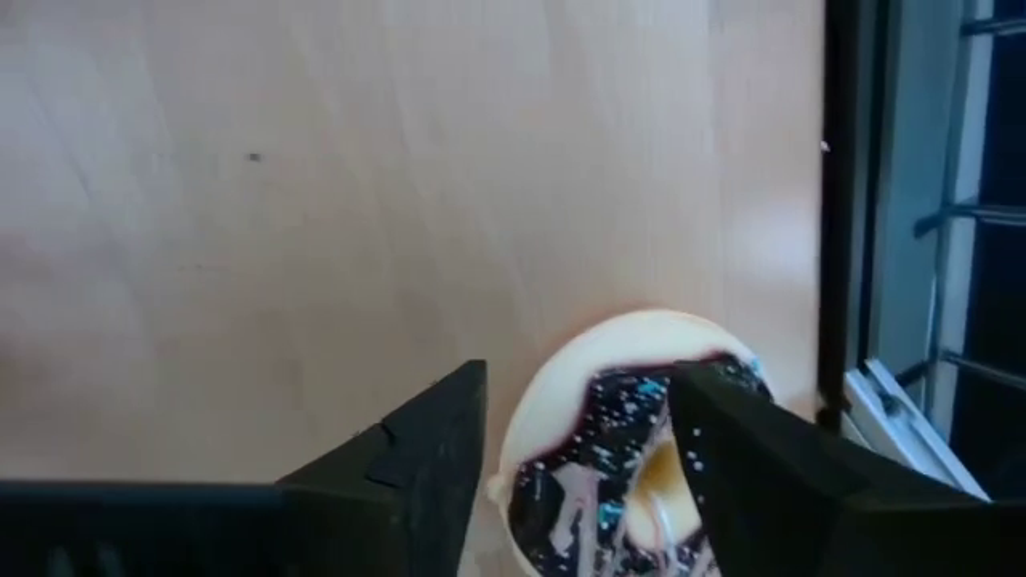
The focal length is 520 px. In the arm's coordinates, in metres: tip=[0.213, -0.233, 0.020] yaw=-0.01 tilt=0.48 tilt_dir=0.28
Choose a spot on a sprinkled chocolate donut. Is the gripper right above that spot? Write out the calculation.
Sprinkled chocolate donut: pixel (618, 455)
Where the gripper would land: (516, 352)
Error right in the picture ≈ 0.009 m
Error up in the picture ≈ -0.016 m
Picture right, in the arm's axes = (cos(yaw), sin(yaw)) = (cos(-0.01), sin(-0.01)) = (1.000, -0.010)
Picture up, in the arm's axes = (-sin(yaw), cos(yaw)) = (0.010, 1.000)
Move = error right × picture right + error up × picture up = 0.009 × (1.000, -0.010) + (-0.016) × (0.010, 1.000) = (0.009, -0.016) m
Target = tip + move = (0.213, -0.233) + (0.009, -0.016) = (0.222, -0.249) m
Length of the move = √(0.009² + (-0.016)²) = 0.018 m
Lined up (within 0.02 m)? 0.018 < 0.02, so yes
